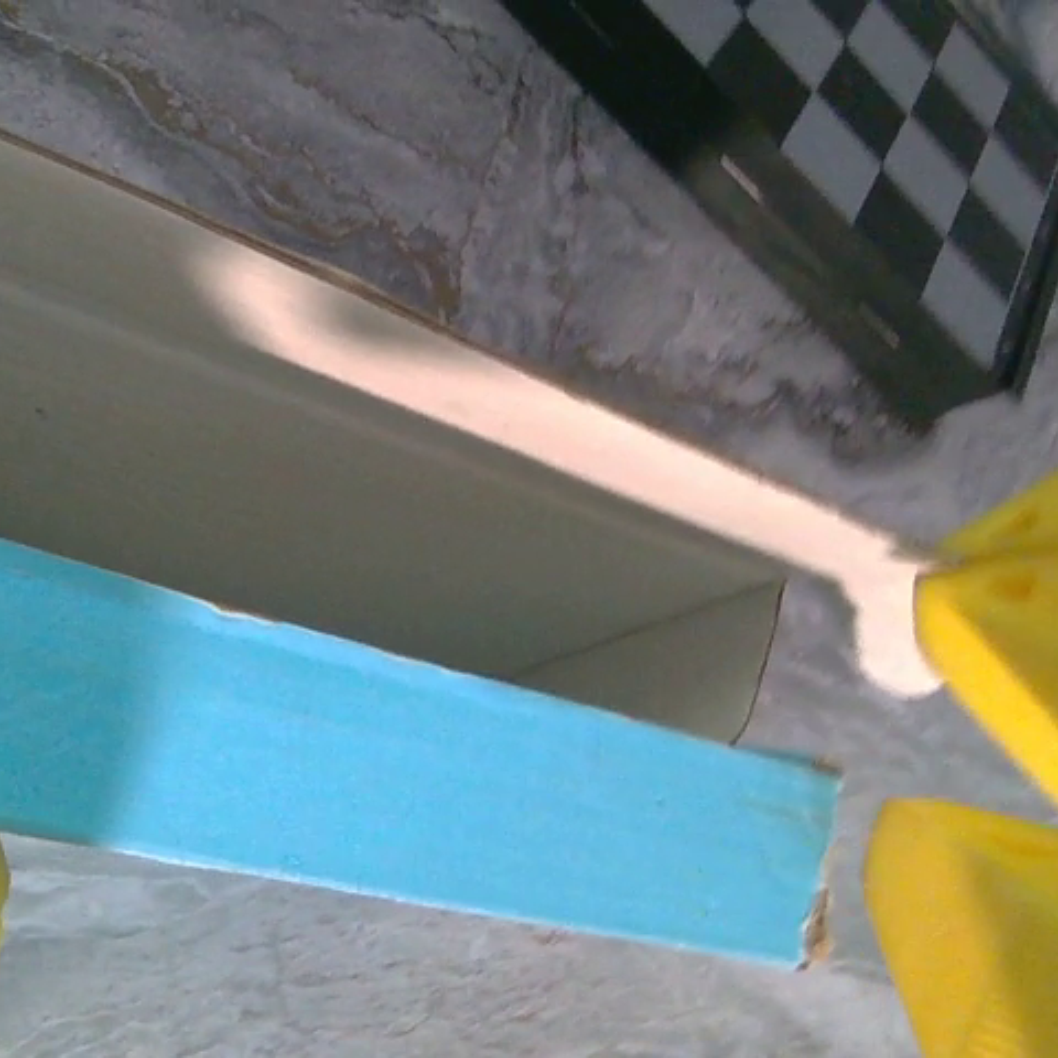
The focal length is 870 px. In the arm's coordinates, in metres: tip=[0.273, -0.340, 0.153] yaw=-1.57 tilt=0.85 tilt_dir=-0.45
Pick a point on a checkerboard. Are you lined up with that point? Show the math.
Checkerboard: pixel (942, 159)
Spot straight below the gripper: (423, 855)
Offset right in the image ~ 0.280 m
Offset up in the image ~ 0.257 m
Image right, in the arm's axes = (cos(yaw), sin(yaw)) = (cos(-1.57), sin(-1.57)) = (0.001, -1.000)
Image up, in the arm's axes = (-sin(yaw), cos(yaw)) = (1.000, 0.001)
Move = offset right * image right + offset up * image up = 0.280 * (0.001, -1.000) + 0.257 * (1.000, 0.001) = (0.257, -0.280) m
New position = tip + move = (0.273, -0.340) + (0.257, -0.280) = (0.530, -0.620) m
Length of the move = sqrt(0.257**2 + (-0.280)**2) = 0.380 m
Lined up (within 0.02 m)? 0.380 >= 0.02, so no
